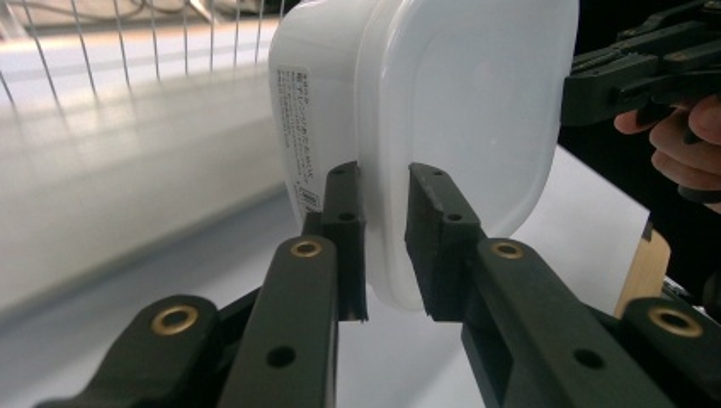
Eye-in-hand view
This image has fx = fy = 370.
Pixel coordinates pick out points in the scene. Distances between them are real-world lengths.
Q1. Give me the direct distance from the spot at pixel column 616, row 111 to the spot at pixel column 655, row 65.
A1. 2.4 cm

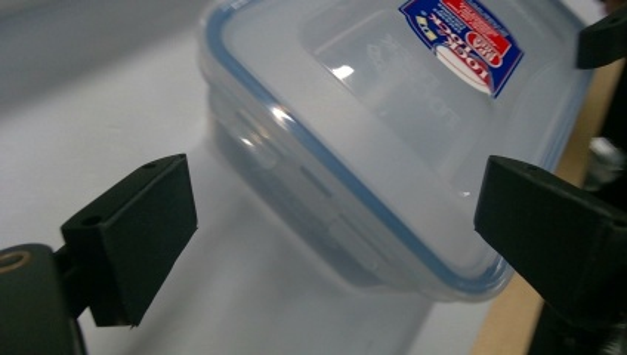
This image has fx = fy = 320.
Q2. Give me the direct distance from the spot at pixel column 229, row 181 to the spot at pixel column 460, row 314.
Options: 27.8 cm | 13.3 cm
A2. 13.3 cm

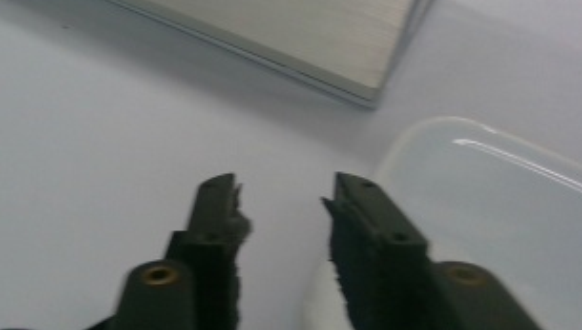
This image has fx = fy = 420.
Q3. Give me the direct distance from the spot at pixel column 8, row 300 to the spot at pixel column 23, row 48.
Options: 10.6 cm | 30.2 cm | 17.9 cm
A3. 17.9 cm

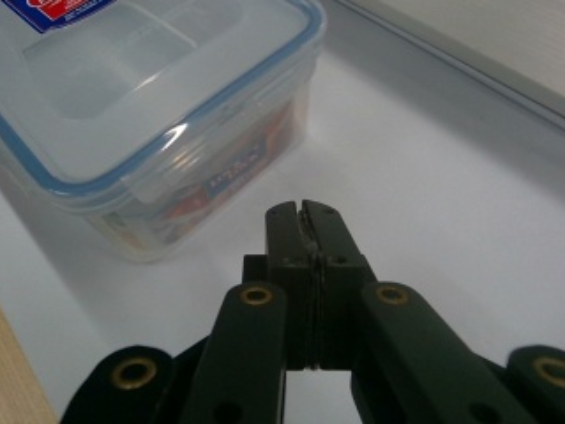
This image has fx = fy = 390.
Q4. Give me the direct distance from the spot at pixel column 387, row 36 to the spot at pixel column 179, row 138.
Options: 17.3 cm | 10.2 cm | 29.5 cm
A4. 17.3 cm

